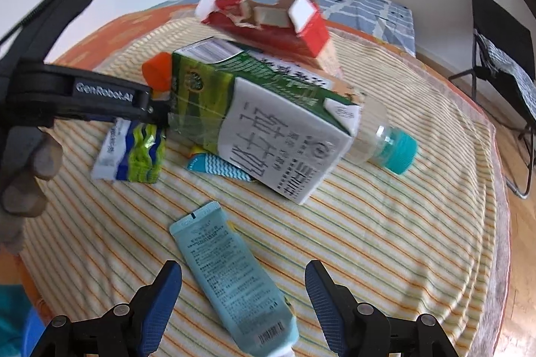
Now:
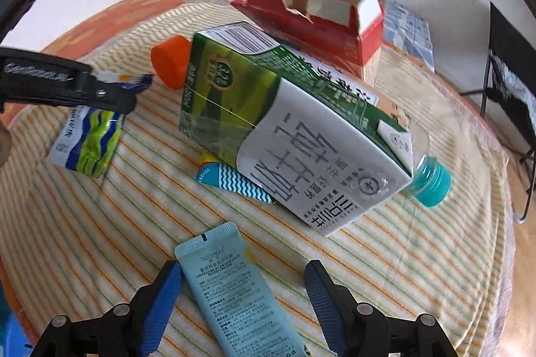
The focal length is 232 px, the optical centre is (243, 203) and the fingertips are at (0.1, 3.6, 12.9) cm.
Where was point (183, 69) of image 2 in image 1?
[169, 79]
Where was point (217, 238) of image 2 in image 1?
[204, 215]
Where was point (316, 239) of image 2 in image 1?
[293, 208]
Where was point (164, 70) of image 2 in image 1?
[155, 82]
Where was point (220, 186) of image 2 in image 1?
[207, 171]
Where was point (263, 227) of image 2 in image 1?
[245, 202]
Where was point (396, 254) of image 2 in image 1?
[373, 219]
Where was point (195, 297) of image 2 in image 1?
[187, 263]
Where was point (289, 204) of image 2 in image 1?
[264, 179]
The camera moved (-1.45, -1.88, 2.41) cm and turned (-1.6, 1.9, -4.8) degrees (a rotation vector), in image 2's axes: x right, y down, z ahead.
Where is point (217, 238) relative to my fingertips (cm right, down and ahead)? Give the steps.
Match in image 1: (204, 215)
Lens distortion: small
Without the rotation = (204, 215) rotated by (1.6, -1.9, 4.8) degrees = (195, 205)
Disparity in y = 205 - 238 = -33 px
Pixels from centre = 205 - 203 = 2 px
Depth = (focal length * move down - pixels from centre * move ahead) / disparity = (232 * (-1.88) - 2 * 2.41) / (-33) = (-436.16 - 4.82) / (-33) = -440.98 / (-33) = 13.4 cm
Right of the camera = (x - centre x) * depth / focal length = (217 - 243) * 13.4 / 232 = -1.5 cm
Down from the camera = (y - centre y) * depth / focal length = (238 - 203) * 13.4 / 232 = 2.0 cm
From the fingertips = (right, down, depth) - fingertips = (-1.5, 2.0, 13.4) - (0.1, 3.6, 12.9) = (-1.6, -1.6, 0.5) cm
Would the fingertips close on that exact spot? maybe
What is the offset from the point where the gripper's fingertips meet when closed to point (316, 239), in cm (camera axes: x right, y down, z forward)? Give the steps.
Match in image 1: (293, 208)
Lens distortion: small
Without the rotation = (293, 208) rotated by (1.6, -1.9, 4.8) degrees = (285, 205)
Disparity in y = 205 - 239 = -34 px
Pixels from centre = 205 - 203 = 2 px
Depth = (focal length * move down - pixels from centre * move ahead) / disparity = (232 * (-1.88) - 2 * 2.41) / (-34) = (-436.16 - 4.82) / (-34) = -440.98 / (-34) = 13.0 cm
Right of the camera ≈ 4.3 cm
Down from the camera ≈ 2.1 cm
From the fingertips = (right, down, depth) - fingertips = (4.3, 2.1, 13.0) - (0.1, 3.6, 12.9) = (4.2, -1.5, 0.1) cm
Would the fingertips close on that exact spot? maybe
